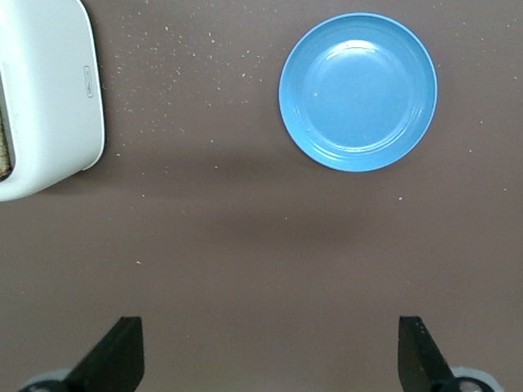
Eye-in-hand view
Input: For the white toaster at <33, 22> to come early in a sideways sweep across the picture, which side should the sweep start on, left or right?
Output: left
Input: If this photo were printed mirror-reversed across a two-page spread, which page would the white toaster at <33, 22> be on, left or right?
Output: right
